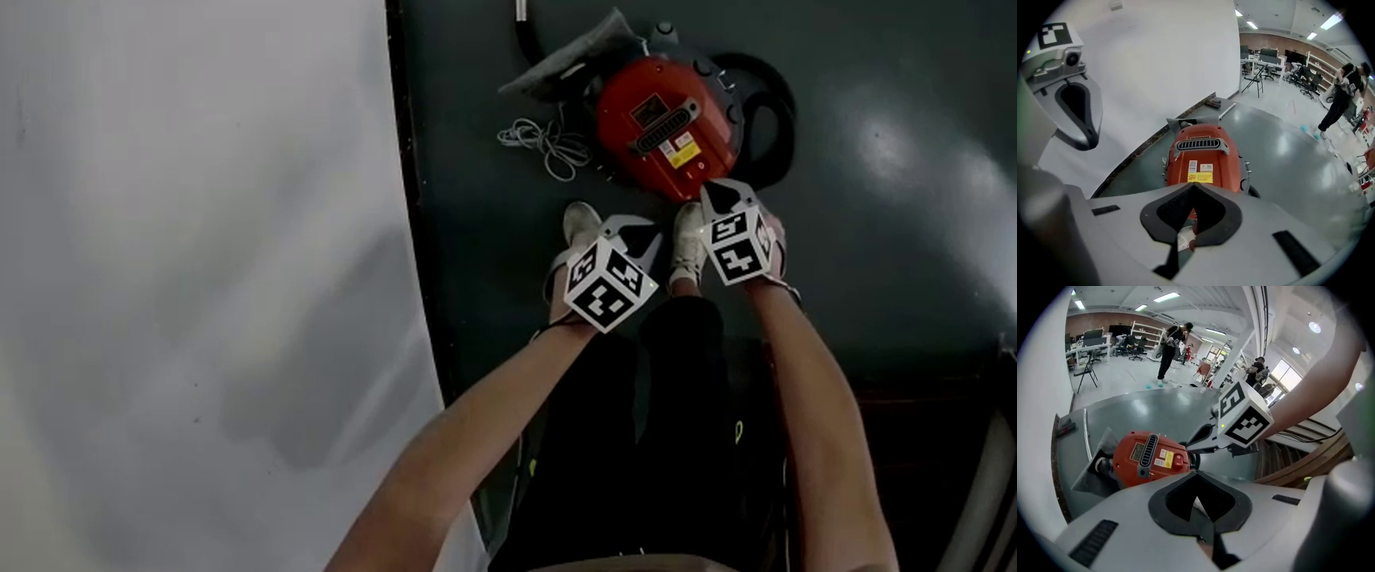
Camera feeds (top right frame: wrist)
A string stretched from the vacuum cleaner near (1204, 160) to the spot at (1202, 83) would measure 115 centimeters.
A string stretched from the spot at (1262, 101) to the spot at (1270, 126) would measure 139 centimeters.
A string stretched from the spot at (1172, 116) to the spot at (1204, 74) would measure 72 centimeters.
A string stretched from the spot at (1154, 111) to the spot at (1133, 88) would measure 29 centimeters.
